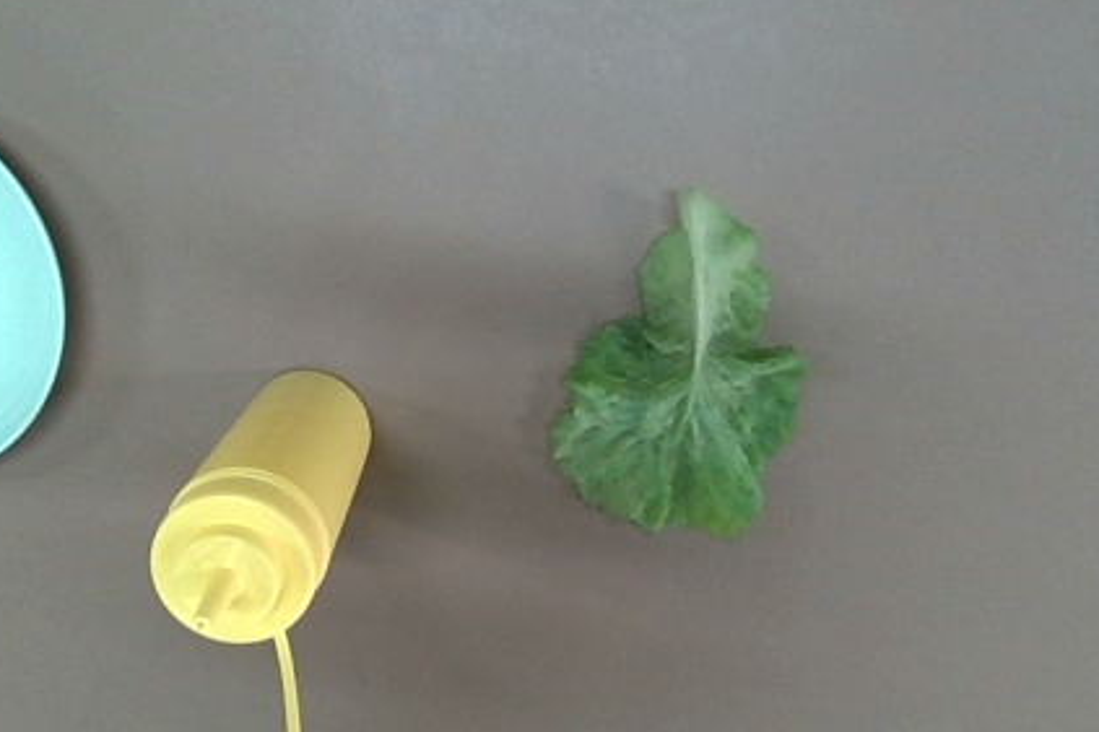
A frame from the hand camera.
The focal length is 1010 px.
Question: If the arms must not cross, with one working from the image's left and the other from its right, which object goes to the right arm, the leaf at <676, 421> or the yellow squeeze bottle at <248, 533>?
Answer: The leaf.

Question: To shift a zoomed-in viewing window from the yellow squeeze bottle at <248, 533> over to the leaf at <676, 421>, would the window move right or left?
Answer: Right.

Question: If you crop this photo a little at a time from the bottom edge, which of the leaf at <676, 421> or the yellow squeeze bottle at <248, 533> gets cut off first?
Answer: The yellow squeeze bottle.

